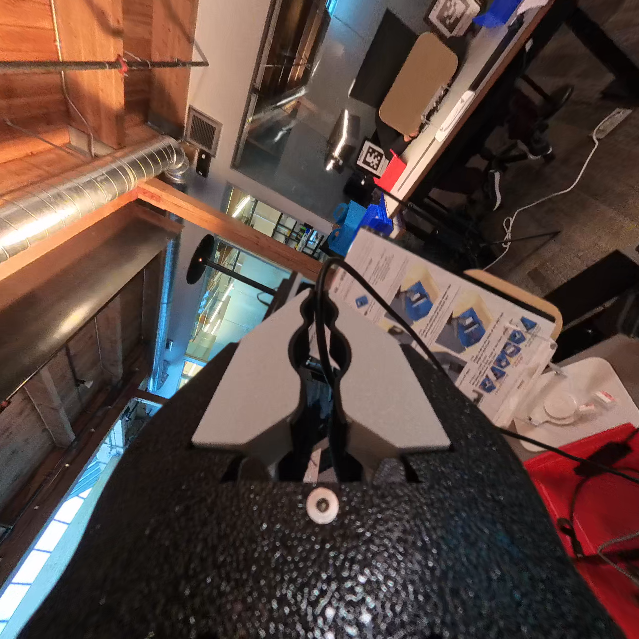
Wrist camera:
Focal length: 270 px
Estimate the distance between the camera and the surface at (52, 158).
around 2.24 m
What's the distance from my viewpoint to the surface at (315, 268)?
around 3.09 m
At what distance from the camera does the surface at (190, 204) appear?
around 2.70 m
